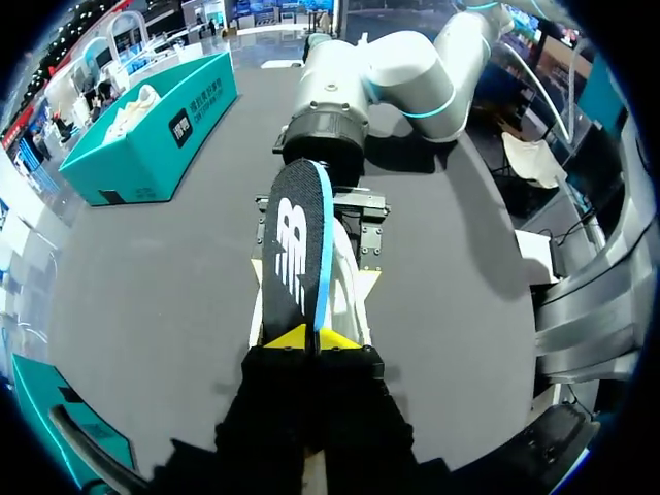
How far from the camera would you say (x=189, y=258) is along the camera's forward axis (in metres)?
0.25

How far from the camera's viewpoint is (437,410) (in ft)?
0.57

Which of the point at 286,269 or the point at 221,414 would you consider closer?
the point at 286,269

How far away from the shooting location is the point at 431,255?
26.4 centimetres

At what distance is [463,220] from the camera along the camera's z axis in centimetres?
29.3

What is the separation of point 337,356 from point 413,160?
0.37 m

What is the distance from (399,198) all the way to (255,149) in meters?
0.26

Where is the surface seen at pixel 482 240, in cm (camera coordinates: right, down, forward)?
(25.1, -0.9, 27.8)

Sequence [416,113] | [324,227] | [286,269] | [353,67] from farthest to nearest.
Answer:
[416,113], [353,67], [286,269], [324,227]

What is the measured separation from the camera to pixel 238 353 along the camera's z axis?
0.20 m

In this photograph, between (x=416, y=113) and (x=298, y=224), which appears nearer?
(x=298, y=224)

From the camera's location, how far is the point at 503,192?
1.35 m

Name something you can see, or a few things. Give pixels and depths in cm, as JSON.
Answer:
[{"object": "thin dark insole", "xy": [294, 241], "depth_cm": 12.3}]

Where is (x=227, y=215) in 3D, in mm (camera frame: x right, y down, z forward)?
(-130, -44, 278)

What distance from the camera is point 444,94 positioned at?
192mm

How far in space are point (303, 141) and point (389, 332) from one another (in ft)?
0.67

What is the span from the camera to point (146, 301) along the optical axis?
215 millimetres

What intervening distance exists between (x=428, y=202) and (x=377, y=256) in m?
0.17
